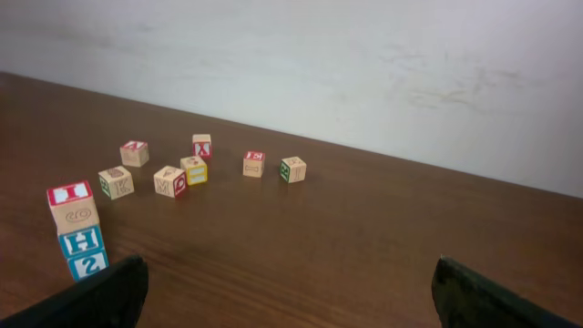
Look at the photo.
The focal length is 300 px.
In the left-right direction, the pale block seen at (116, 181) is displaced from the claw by 22.7 cm to the left.
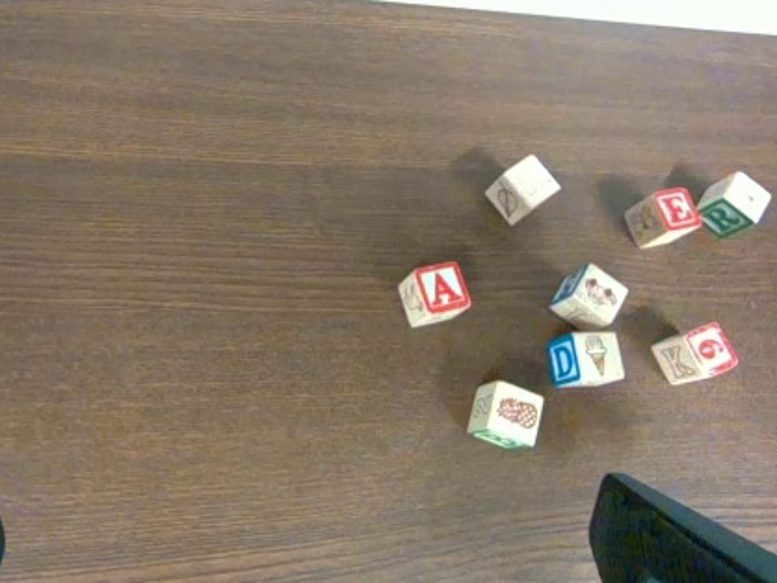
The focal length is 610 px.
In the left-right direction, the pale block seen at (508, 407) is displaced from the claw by 12.2 cm to the right.
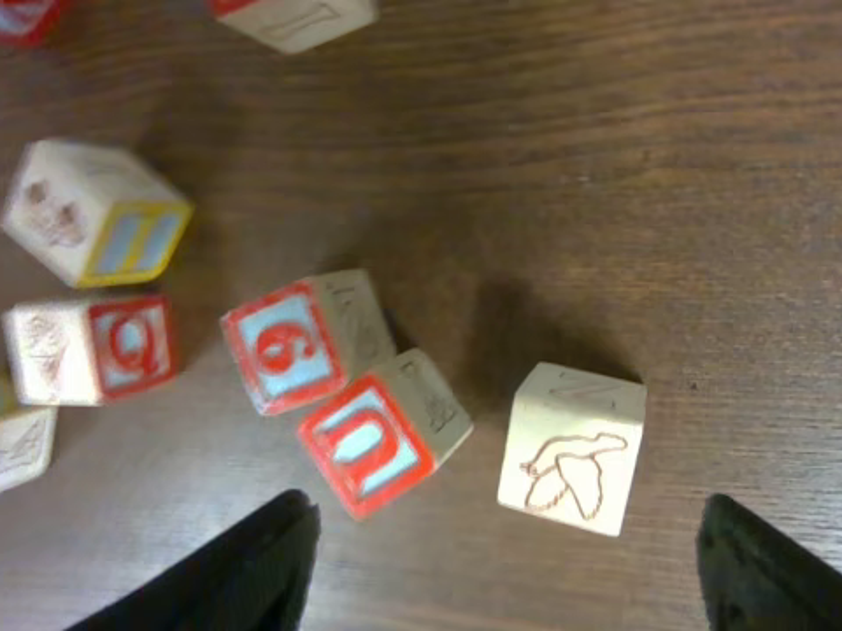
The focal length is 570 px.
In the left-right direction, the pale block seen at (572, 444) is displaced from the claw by 1.6 cm to the right.
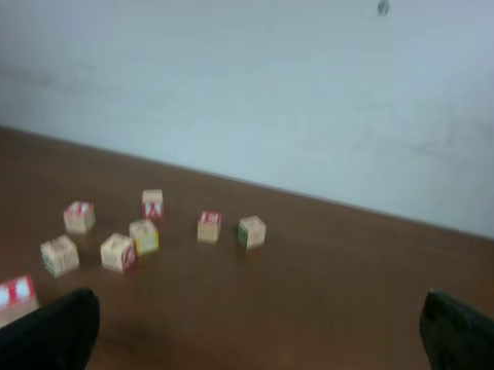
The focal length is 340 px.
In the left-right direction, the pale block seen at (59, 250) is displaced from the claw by 24.5 cm to the left.
